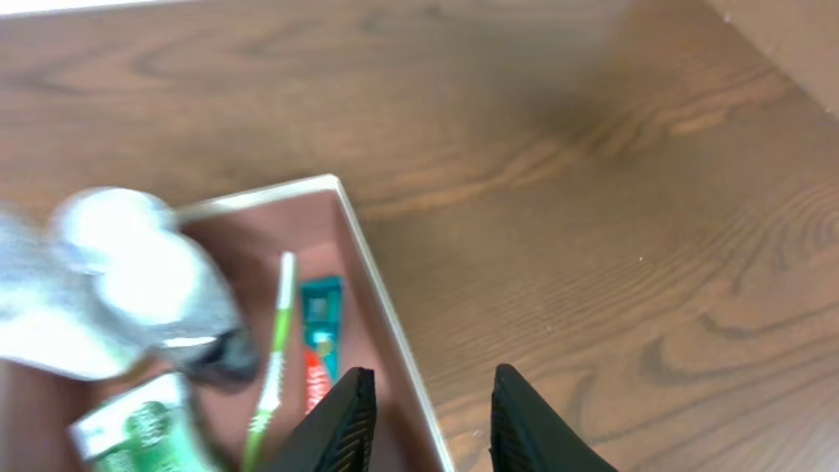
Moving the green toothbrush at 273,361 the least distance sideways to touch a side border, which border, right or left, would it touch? Left.
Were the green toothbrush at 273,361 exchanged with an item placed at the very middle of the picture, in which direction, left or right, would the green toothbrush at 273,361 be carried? Right.
